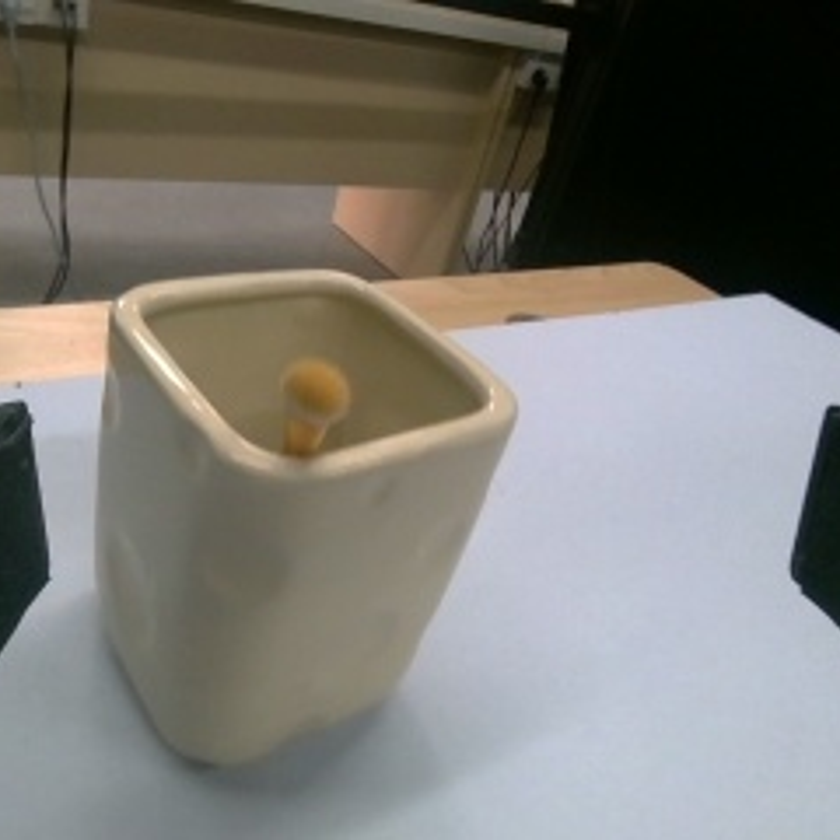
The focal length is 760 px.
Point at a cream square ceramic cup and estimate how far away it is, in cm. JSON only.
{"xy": [274, 554], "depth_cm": 15.5}
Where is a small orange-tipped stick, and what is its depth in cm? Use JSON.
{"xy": [316, 386], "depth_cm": 12.2}
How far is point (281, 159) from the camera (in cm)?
165.6
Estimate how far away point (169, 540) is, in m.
0.167
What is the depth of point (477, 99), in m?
1.786
